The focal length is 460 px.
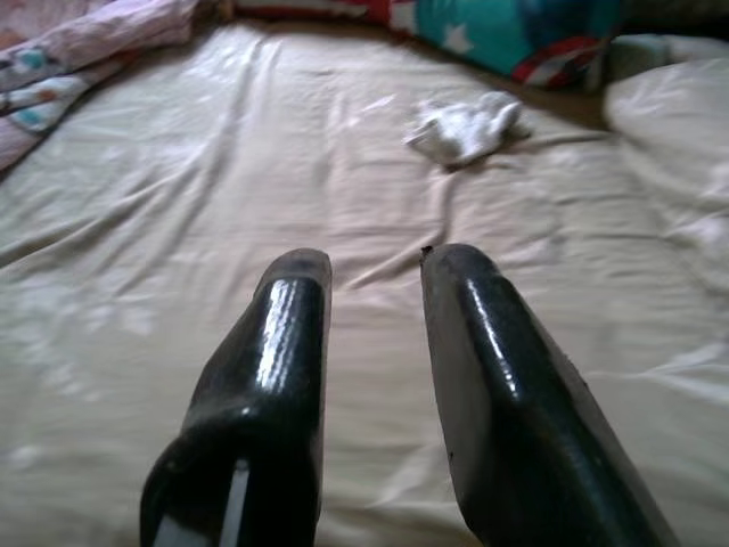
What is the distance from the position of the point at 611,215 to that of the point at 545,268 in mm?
136

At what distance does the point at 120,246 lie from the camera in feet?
1.731

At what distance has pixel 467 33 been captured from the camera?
0.778 m

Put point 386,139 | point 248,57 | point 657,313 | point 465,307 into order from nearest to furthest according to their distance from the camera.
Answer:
point 465,307 < point 657,313 < point 386,139 < point 248,57

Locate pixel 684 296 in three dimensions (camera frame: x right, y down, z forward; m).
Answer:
(0.331, 0.032, 0.465)

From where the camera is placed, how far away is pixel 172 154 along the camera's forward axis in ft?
2.154

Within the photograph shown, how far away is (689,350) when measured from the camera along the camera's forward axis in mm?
419

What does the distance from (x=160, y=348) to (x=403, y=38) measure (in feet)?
2.500

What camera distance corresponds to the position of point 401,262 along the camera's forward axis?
1.674 ft

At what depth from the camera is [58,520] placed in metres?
0.330

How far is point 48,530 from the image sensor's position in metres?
0.327

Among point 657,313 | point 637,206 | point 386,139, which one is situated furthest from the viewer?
point 386,139

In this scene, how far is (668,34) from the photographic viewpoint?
87.9 cm

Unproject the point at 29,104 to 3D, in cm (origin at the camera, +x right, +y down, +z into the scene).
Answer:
(-50.7, -24.5, 67.8)

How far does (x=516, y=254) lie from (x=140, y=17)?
79.9cm

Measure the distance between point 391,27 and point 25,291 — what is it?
775 mm

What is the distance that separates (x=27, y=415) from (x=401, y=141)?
0.553 meters

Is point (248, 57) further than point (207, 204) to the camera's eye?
Yes

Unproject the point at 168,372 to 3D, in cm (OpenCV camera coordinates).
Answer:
(-18.1, 9.7, 41.4)

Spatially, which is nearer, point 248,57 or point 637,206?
point 637,206

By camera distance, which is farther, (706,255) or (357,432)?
(706,255)

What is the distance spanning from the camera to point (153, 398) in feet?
1.299

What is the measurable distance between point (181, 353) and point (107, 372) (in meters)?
0.066
